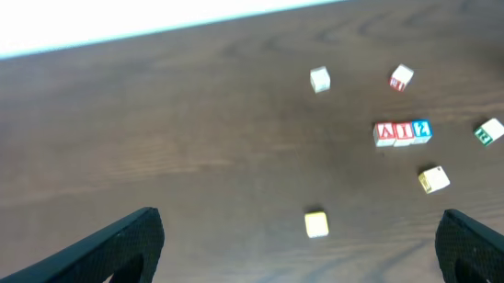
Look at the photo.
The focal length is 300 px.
Relative to my gripper, is the red-edged block at pixel (384, 136) on the left or the right?
right
In gripper-forward terms, how far away is the red-edged block at pixel (384, 136) from the tips, in cm? No need to be exact. Number only.
36
